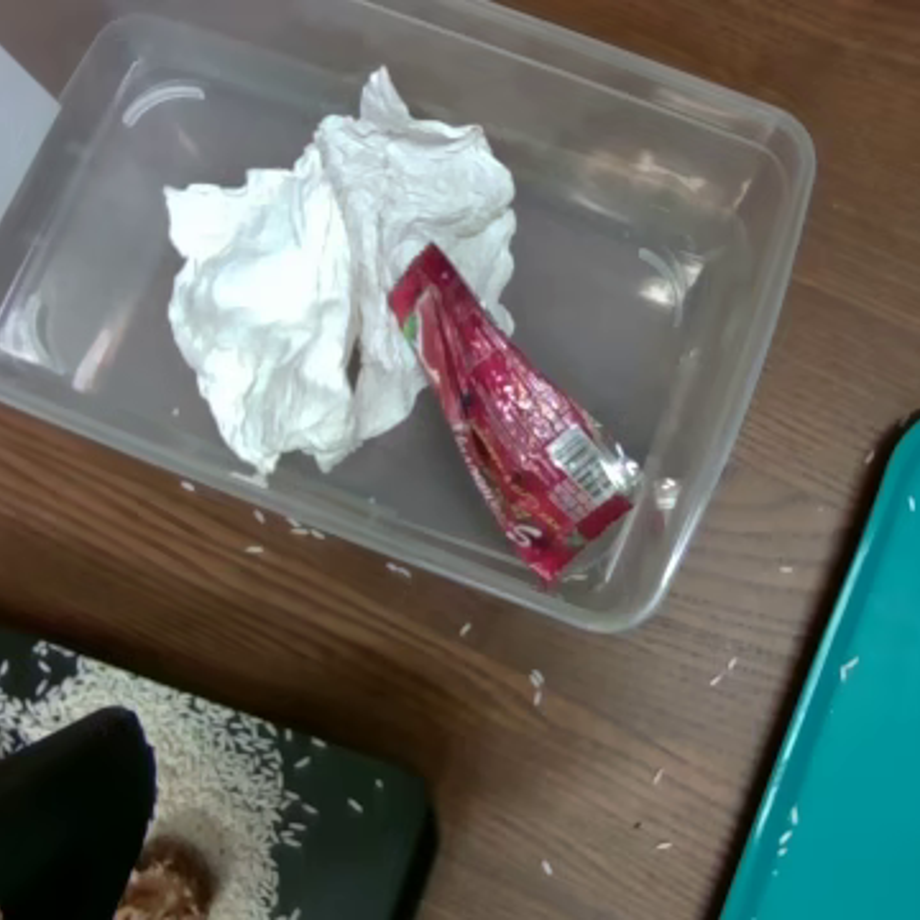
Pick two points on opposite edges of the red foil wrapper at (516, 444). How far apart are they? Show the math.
Actual size ≈ 13.0 cm
Edges: (388, 303), (600, 535)
Apparent size = sqrt((600 - 388)^2 + (535 - 303)^2) = 314 px
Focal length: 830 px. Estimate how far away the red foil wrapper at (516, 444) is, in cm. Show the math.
Distance from the camera = focal length * actual size / apparent size = 830 * 13.0 / 314 = 34.4 cm
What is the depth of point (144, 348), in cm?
36.9
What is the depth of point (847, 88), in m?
0.400
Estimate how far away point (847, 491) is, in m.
0.366
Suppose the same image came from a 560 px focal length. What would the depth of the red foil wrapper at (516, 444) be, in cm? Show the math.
Distance from the camera = focal length * actual size / apparent size = 560 * 13.0 / 314 = 23.2 cm
